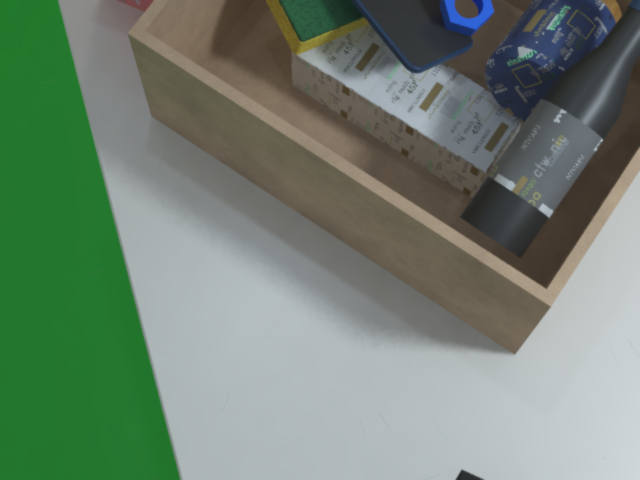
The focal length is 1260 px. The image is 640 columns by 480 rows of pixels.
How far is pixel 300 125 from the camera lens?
1.176 m

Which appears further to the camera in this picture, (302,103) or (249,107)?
(302,103)

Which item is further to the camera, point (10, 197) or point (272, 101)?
point (10, 197)

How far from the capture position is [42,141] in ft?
6.690

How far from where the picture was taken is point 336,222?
1.106m

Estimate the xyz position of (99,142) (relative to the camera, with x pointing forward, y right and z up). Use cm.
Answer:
(117.1, -20.5, 9.0)

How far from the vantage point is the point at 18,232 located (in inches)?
78.43

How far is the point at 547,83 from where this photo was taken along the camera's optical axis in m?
1.046

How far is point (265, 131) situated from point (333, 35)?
0.145 meters

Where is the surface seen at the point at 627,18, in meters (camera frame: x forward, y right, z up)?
(1.000, 0.244, 0.175)

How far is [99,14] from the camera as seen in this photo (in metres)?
1.211

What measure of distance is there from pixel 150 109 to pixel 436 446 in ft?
1.313

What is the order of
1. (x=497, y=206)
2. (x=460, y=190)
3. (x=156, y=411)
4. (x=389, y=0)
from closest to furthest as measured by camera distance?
(x=497, y=206), (x=389, y=0), (x=460, y=190), (x=156, y=411)

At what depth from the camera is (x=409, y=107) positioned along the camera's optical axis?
3.631 feet

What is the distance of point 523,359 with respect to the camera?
3.658 ft

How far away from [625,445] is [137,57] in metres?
0.533

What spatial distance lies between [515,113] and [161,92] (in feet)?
1.008

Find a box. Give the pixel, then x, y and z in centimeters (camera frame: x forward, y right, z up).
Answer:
(409, 106), at (110.7, 7.8, 11.7)
